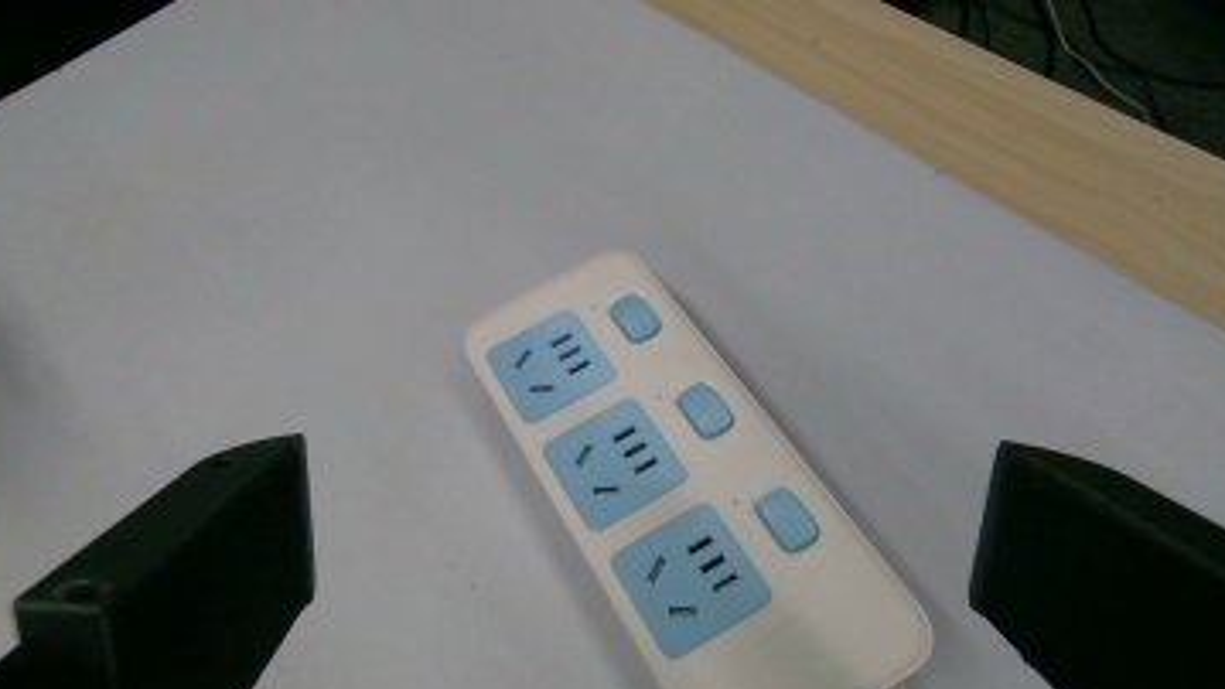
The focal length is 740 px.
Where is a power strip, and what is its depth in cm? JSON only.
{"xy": [776, 622], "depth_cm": 19.8}
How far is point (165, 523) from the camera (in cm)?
7.2
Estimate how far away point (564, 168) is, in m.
0.326
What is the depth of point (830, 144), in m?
0.308
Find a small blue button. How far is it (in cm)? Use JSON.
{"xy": [786, 516], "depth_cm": 21.0}
